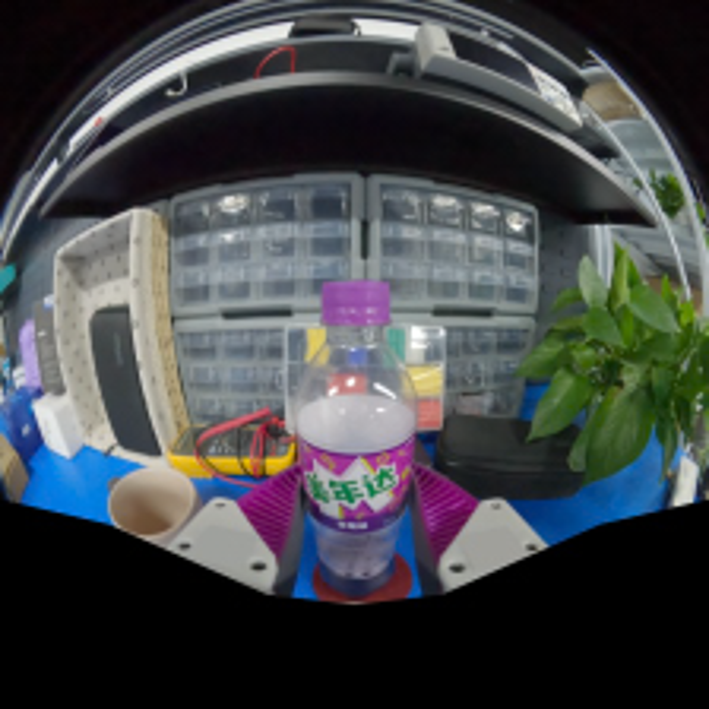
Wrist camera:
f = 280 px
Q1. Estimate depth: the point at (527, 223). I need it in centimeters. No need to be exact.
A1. Approximately 33 cm

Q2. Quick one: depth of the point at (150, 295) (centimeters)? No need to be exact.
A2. Approximately 27 cm

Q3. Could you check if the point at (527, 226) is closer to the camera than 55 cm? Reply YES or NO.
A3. YES

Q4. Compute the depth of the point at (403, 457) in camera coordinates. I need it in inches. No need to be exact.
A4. Approximately 5 in

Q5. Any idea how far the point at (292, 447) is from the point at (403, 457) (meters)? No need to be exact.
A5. Approximately 0.24 m

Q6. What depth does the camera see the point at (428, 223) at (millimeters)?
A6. Approximately 329 mm

